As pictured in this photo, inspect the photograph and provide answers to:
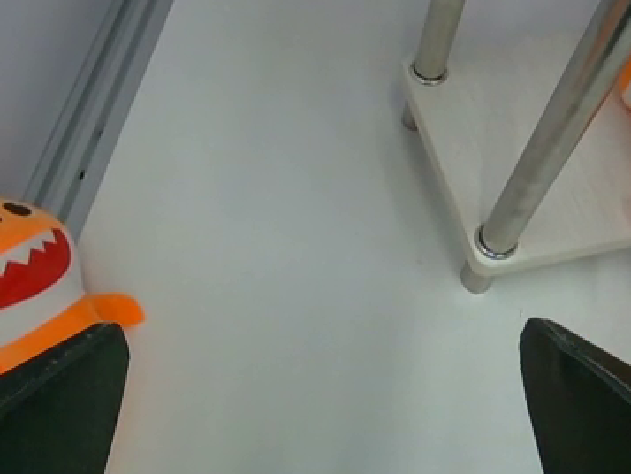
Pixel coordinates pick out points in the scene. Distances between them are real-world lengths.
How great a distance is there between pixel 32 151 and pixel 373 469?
1.285 feet

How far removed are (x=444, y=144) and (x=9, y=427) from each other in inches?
18.23

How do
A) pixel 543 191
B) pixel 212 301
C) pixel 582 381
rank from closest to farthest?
pixel 582 381
pixel 543 191
pixel 212 301

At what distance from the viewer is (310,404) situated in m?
0.49

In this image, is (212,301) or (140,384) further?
(212,301)

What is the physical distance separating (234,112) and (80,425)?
0.51m

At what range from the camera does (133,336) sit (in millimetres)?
508

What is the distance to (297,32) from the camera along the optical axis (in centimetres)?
65.9

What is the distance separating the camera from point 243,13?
2.195 feet

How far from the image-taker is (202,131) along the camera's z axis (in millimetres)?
600

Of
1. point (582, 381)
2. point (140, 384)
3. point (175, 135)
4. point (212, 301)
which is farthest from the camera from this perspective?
point (175, 135)

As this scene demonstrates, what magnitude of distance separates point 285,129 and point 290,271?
0.448ft

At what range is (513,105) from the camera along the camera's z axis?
1.794ft

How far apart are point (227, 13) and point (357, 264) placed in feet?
0.96

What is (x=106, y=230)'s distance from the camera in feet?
1.80

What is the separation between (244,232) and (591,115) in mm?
289

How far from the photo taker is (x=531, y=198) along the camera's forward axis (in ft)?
1.38

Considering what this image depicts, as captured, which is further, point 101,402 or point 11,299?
point 11,299

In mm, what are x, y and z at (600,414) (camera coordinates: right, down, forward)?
(44, 27, 105)

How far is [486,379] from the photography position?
502 mm

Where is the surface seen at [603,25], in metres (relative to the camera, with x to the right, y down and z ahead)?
(0.127, -0.093, 0.303)

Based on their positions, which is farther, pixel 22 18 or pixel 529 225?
pixel 22 18

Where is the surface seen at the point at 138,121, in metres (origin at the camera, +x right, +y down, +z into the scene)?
(-0.154, -0.101, 0.602)
